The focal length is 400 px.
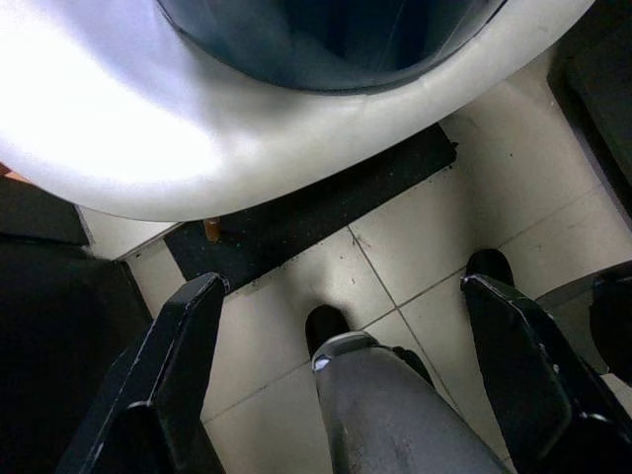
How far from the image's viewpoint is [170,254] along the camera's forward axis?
0.69 meters

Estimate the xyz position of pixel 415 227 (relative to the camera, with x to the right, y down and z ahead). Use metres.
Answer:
(0.167, -0.013, 0.672)

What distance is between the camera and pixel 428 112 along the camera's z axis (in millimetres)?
275

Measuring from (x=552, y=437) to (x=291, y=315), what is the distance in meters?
0.61

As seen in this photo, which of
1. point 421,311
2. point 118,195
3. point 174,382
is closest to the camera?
point 174,382

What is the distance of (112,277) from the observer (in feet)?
2.00

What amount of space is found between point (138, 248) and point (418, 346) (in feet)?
1.59

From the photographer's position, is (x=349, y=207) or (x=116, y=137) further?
(x=349, y=207)

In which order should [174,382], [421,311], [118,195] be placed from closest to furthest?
[174,382] → [118,195] → [421,311]

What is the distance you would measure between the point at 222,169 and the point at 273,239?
40.6 cm

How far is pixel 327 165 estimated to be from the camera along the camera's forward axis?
273mm

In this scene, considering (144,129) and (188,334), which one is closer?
(188,334)

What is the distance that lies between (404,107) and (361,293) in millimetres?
435

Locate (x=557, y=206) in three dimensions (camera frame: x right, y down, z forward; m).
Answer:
(0.407, -0.048, 0.672)

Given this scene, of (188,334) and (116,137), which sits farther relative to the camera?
(116,137)

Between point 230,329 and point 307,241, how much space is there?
7.65 inches

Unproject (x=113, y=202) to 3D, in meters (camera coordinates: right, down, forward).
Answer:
(-0.126, -0.020, 0.253)

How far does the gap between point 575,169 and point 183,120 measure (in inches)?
26.44

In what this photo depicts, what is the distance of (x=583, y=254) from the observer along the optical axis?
2.175 feet

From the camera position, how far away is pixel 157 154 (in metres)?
0.26

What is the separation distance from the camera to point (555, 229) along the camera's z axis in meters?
0.67

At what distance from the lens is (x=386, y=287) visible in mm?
664

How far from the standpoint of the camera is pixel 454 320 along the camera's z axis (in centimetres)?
65.6
